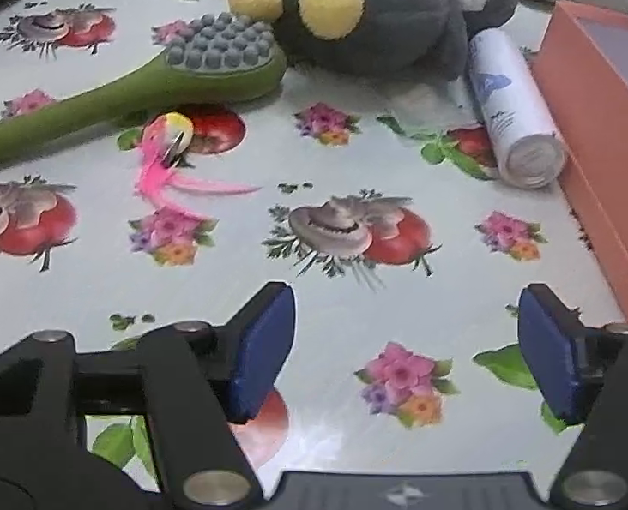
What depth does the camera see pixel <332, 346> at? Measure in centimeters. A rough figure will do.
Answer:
39 cm
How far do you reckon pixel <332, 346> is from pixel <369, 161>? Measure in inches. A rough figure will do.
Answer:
8 in
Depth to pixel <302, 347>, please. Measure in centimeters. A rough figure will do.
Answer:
39 cm
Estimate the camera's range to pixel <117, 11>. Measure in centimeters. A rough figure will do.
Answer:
62 cm
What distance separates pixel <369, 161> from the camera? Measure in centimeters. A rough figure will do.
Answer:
53 cm
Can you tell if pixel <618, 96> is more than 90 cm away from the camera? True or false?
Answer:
false
